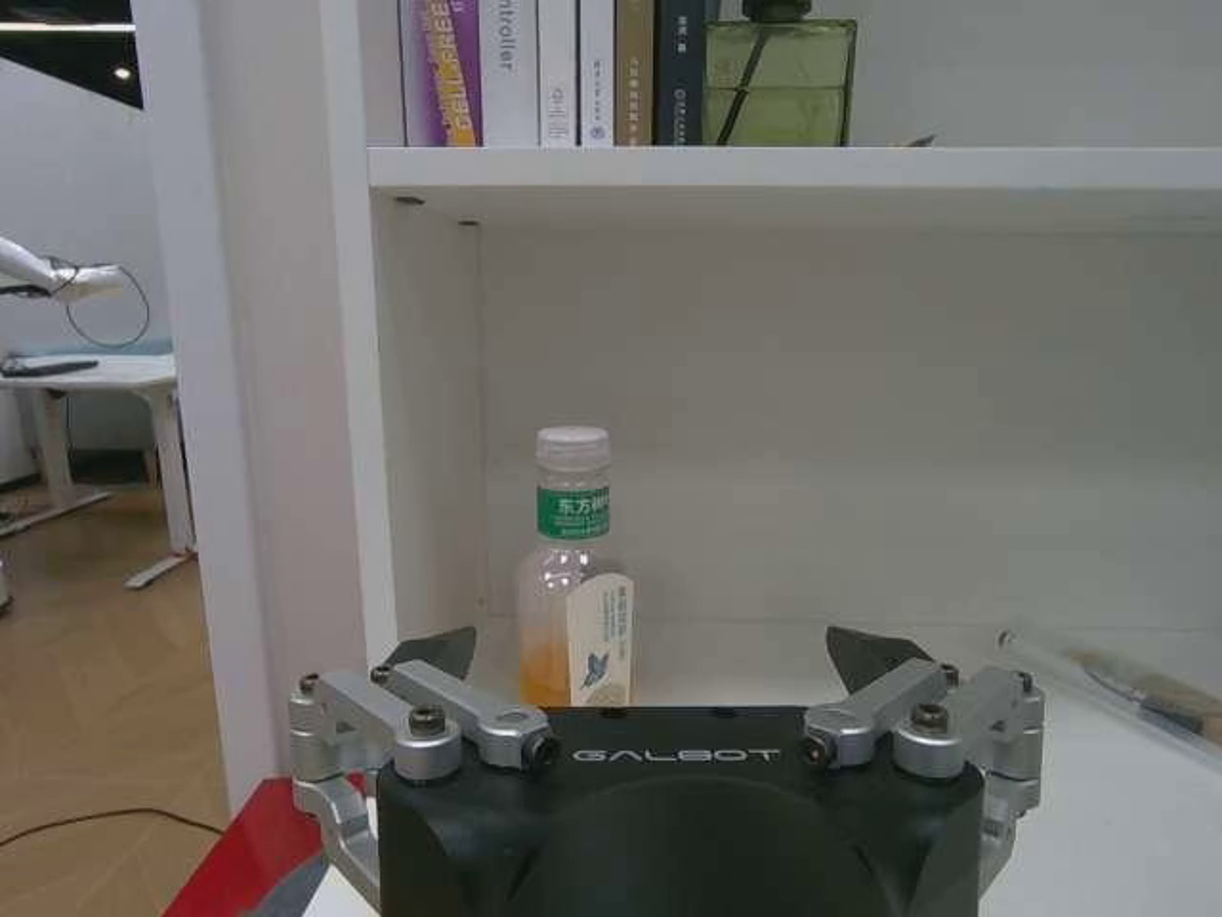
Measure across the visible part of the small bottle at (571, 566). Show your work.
Real size ≈ 5.6 cm
Opposite edges: (522, 566), (621, 566)
Size in pixels = 621 − 522 = 99 px
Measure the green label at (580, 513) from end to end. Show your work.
Real size ≈ 3.9 cm
Opposite edges: (537, 513), (608, 513)
Size in pixels = 608 − 537 = 71 px
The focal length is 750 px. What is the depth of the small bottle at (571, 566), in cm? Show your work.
Depth = focal length × real size ÷ size in pixels = 750 × 5.6 ÷ 99 = 42.4 cm
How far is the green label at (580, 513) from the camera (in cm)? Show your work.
Depth = focal length × real size ÷ size in pixels = 750 × 3.9 ÷ 71 = 41.2 cm
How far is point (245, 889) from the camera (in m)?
0.559
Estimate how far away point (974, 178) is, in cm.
34.3
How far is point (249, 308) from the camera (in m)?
0.620
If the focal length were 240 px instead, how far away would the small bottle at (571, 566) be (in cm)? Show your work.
Depth = focal length × real size ÷ size in pixels = 240 × 5.6 ÷ 99 = 13.6 cm
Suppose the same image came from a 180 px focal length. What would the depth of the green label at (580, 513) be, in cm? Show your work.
Depth = focal length × real size ÷ size in pixels = 180 × 3.9 ÷ 71 = 9.9 cm
